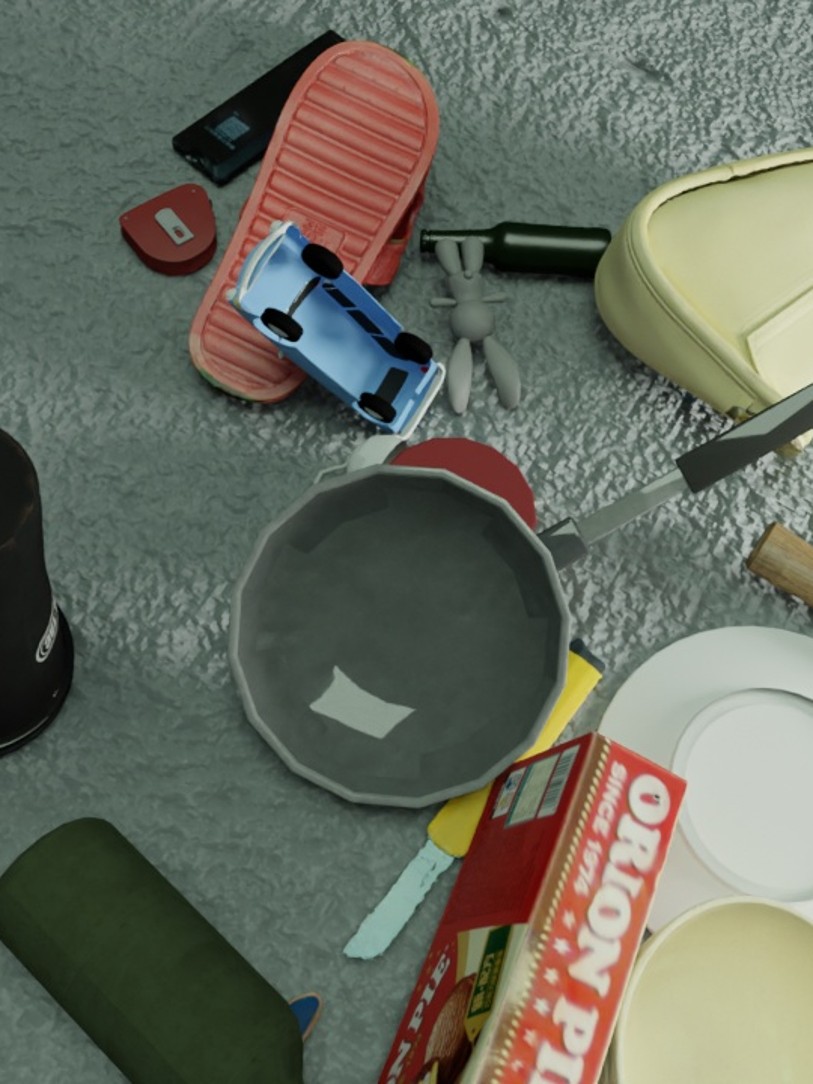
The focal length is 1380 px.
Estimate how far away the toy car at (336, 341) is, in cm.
78.8
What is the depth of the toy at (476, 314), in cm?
85.7
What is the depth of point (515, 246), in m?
0.879
